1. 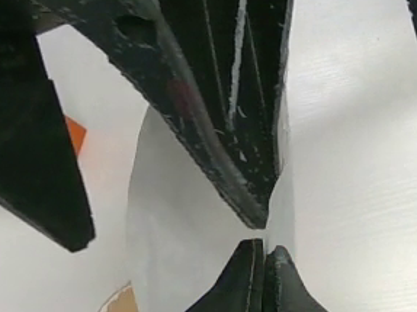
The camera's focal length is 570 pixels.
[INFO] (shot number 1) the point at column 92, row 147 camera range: 571 millimeters.
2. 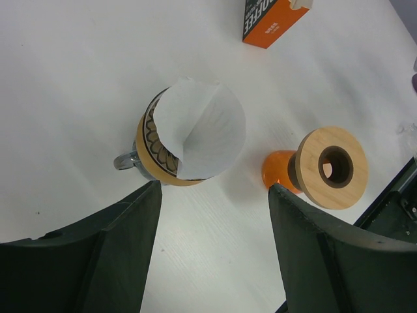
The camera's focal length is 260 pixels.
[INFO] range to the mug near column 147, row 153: 277 millimeters.
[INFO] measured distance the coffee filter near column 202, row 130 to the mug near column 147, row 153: 81 millimeters.
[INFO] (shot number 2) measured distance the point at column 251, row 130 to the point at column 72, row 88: 314 millimeters.
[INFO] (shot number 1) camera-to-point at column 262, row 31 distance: 163 millimeters.
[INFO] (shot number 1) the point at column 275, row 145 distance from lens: 164 millimeters.
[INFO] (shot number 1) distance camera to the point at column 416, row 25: 518 millimeters.
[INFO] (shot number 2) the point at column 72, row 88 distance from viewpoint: 401 millimeters.
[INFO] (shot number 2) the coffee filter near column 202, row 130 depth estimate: 325 millimeters.
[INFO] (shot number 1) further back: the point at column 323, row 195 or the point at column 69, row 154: The point at column 323, row 195.
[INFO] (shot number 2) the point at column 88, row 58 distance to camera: 413 millimeters.
